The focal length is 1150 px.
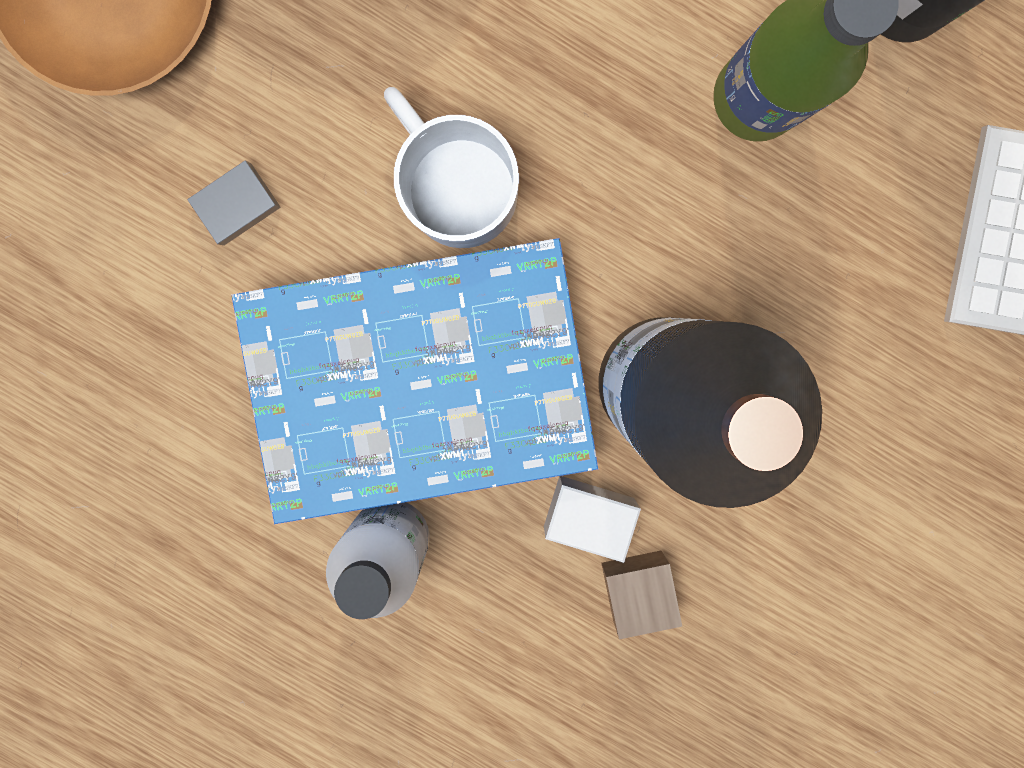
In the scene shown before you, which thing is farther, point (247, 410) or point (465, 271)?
point (247, 410)

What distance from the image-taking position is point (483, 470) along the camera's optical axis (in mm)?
715

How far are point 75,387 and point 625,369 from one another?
0.385 m

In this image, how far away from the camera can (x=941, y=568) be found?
782 millimetres

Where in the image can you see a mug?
(454, 176)

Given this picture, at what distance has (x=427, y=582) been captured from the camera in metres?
0.783

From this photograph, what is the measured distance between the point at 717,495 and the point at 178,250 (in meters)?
0.420

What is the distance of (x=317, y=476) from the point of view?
0.715 metres

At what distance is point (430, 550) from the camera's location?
781mm

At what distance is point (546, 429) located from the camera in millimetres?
713

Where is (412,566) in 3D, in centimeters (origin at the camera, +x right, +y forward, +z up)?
(-5.8, 67.3, -10.7)

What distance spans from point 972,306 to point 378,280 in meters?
0.386

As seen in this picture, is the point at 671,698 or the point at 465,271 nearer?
the point at 465,271

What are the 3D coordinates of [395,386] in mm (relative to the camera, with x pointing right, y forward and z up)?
(-72, 712, -2)

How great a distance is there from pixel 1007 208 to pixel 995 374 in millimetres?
111

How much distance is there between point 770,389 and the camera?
0.491 metres

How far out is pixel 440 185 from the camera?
2.495 ft

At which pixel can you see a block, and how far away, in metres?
[591, 519], 0.735 metres
